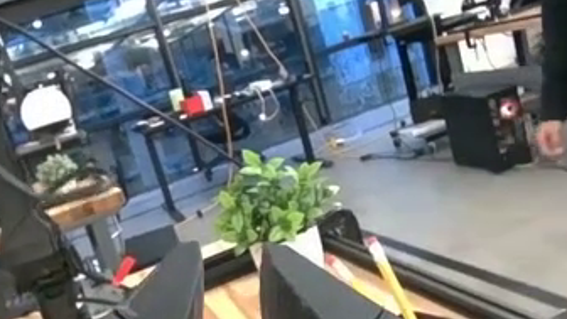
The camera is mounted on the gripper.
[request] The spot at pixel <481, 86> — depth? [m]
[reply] 3.615
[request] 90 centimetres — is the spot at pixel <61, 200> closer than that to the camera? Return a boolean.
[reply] false
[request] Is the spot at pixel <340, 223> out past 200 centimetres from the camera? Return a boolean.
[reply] false
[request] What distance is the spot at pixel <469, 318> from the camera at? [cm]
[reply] 53.2
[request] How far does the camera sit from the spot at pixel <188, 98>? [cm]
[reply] 434.7
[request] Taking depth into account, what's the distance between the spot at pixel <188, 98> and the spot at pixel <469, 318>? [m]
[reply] 3.979
